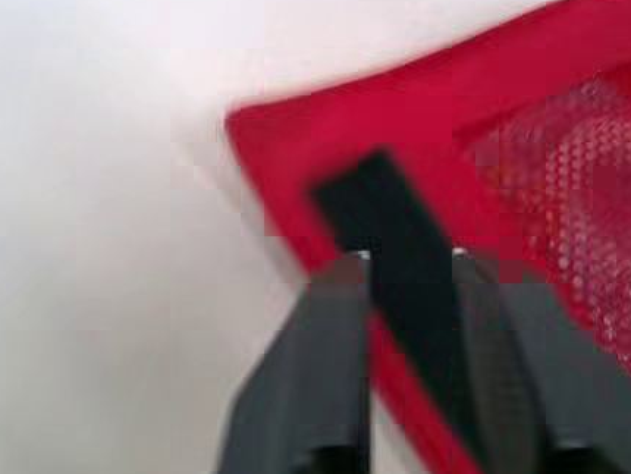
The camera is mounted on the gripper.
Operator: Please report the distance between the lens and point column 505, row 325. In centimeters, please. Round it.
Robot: roughly 7 centimeters
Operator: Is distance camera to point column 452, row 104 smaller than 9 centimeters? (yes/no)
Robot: no
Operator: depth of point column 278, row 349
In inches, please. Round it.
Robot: roughly 3 inches
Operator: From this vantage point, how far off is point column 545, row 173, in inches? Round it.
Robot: roughly 6 inches
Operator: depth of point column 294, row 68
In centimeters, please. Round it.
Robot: roughly 17 centimeters
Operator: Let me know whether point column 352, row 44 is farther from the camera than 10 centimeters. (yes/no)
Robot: yes
